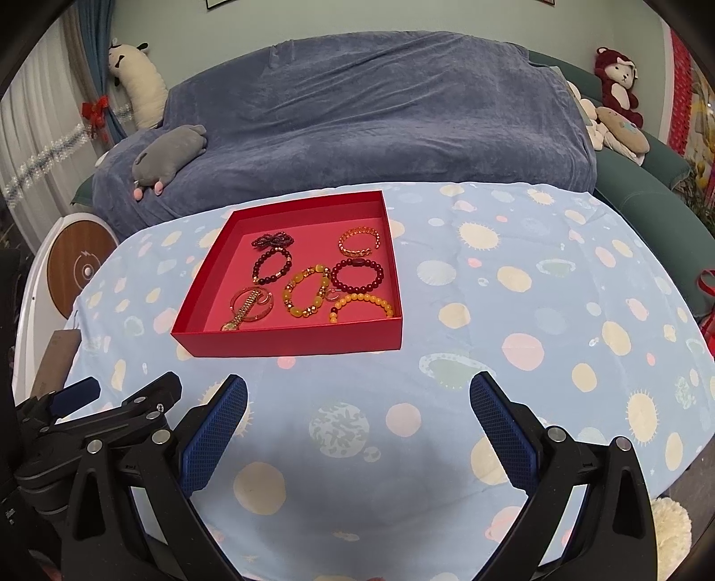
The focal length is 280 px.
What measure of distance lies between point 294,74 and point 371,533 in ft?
4.971

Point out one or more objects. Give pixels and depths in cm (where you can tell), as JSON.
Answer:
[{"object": "blue-grey cover", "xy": [380, 116], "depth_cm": 98.4}, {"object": "gold chain bracelet", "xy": [359, 241]}, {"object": "shallow red box", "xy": [291, 344], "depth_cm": 25.3}, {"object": "orange bead bracelet", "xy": [362, 306]}]

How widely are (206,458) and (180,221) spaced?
64.4 cm

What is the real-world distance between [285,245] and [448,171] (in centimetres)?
70.3

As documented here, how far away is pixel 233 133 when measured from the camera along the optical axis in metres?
1.101

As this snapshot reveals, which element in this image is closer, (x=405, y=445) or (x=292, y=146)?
(x=405, y=445)

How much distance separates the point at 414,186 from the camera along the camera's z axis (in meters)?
0.489

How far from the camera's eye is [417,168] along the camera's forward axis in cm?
83.7

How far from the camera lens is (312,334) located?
0.240 m

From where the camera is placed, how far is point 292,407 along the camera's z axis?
23.6cm

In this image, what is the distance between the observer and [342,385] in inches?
9.71

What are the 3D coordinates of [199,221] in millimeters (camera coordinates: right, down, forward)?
(-342, -171, 509)

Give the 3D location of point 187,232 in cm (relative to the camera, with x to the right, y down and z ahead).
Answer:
(-35.6, -14.2, 48.6)

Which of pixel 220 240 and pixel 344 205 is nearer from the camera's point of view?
pixel 220 240

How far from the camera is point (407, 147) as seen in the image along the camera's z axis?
814 mm

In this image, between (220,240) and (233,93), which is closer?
(220,240)

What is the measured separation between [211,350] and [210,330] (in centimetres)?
5.0

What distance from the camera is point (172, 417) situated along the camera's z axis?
0.753 feet
